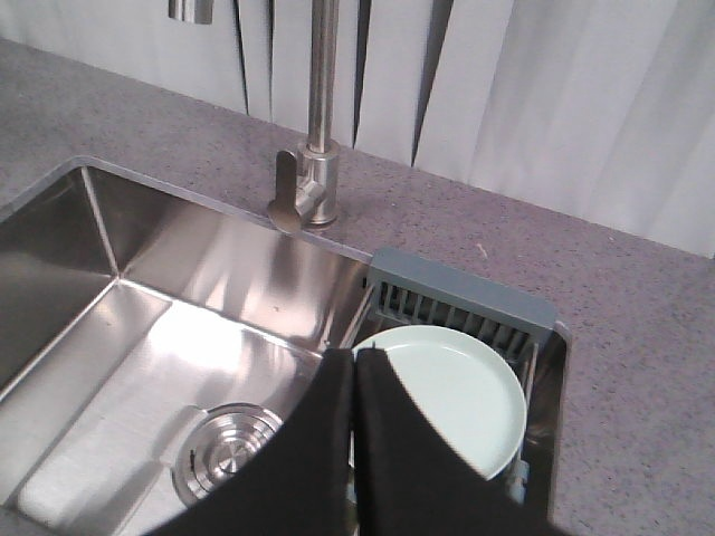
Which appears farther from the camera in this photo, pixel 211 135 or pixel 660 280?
pixel 211 135

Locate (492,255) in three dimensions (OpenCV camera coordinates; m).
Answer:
(0.149, 0.005, 0.610)

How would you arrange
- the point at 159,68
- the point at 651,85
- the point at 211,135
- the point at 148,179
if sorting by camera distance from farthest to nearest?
the point at 159,68 > the point at 211,135 > the point at 148,179 > the point at 651,85

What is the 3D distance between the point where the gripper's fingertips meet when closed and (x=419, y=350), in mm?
458

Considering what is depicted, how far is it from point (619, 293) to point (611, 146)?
0.157 meters

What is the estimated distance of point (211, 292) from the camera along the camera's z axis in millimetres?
731

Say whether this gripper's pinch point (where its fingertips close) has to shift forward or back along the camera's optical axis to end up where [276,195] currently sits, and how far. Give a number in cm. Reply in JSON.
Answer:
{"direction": "forward", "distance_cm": 42.1}

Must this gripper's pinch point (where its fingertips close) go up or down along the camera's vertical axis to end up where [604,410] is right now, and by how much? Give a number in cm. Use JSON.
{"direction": "down", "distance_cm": 10.8}

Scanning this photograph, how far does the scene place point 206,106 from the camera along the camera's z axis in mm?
768

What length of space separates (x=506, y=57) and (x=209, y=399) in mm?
521

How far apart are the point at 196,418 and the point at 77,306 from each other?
0.231 m

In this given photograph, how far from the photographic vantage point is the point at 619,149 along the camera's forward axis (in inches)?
23.97

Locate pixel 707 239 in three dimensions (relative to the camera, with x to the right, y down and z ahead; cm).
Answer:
(39.8, -1.2, 63.2)

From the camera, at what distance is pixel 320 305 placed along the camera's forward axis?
66.5 cm

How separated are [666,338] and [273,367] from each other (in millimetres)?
447

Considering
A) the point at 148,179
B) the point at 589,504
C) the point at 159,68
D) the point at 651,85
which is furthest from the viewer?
the point at 159,68

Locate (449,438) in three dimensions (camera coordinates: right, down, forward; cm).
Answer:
(8.3, 16.8, 49.6)

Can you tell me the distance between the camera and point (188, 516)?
0.197ft

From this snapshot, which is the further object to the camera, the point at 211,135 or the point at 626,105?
the point at 211,135

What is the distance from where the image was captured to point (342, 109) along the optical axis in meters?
0.700

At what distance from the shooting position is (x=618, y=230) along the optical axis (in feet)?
2.171

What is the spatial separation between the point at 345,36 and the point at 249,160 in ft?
0.618

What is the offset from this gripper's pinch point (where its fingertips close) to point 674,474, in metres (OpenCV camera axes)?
(0.253, 0.149, 0.323)

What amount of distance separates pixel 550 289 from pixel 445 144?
0.218 meters

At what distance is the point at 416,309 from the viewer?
1.947 ft

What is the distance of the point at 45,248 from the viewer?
2.150ft

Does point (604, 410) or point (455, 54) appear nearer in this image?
point (604, 410)
